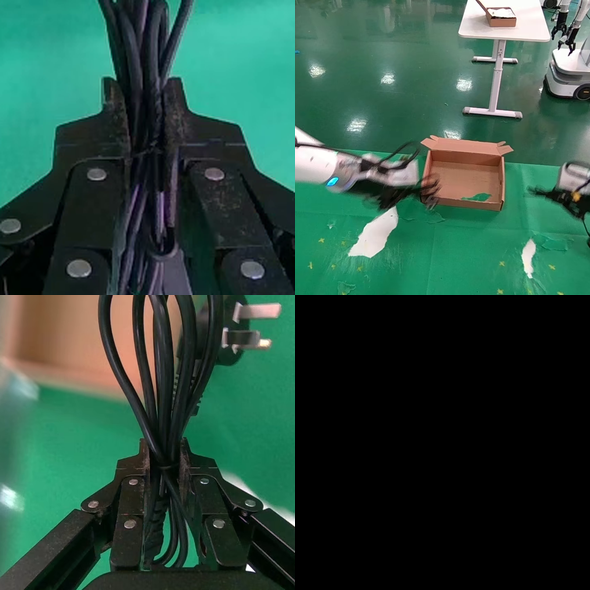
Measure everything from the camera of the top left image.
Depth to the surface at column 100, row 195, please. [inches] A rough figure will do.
4 in
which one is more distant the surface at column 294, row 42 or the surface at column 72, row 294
the surface at column 294, row 42
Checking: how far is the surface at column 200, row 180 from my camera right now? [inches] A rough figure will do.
5 in
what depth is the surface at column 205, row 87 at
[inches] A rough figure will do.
13 in
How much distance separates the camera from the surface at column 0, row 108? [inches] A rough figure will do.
11 in
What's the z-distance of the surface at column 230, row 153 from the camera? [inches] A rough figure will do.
5 in
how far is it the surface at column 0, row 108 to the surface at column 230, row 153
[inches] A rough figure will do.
7 in
